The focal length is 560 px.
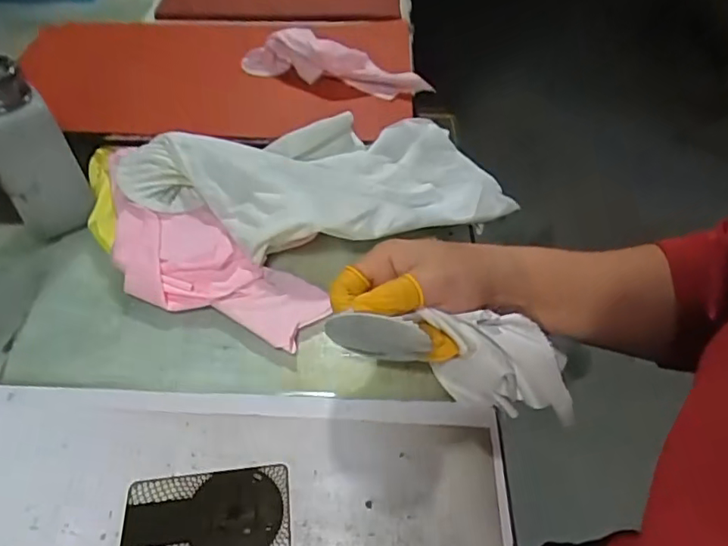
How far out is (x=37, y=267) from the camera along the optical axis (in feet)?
1.419

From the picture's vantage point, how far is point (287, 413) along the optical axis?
340 mm

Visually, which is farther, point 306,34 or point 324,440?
point 306,34

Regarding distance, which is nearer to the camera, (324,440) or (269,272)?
(324,440)

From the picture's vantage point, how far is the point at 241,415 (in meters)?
0.339

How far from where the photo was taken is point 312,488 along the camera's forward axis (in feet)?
1.017

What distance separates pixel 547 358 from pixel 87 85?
56.0 centimetres

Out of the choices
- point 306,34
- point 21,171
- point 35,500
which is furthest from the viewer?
point 306,34

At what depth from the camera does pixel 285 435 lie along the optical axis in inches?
13.03

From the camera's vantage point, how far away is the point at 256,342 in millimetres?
379

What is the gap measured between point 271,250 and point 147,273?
0.294ft

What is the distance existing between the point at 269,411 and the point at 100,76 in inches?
17.68

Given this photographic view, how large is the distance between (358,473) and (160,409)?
12.7 centimetres

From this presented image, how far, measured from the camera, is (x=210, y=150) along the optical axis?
0.445 m

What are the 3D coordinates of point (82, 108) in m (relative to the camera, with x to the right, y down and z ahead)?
(-0.325, -0.190, 0.651)

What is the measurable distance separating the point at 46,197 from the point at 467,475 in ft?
1.164

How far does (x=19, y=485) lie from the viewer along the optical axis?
1.023ft

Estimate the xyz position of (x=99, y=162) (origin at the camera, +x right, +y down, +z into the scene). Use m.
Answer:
(-0.230, -0.096, 0.491)

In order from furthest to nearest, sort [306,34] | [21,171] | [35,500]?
[306,34] > [21,171] > [35,500]

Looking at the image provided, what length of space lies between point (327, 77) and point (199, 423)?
0.348m

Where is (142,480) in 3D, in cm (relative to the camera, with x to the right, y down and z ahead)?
(-12.3, 11.5, 31.3)

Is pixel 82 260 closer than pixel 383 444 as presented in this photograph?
No

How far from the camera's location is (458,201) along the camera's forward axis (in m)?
0.465
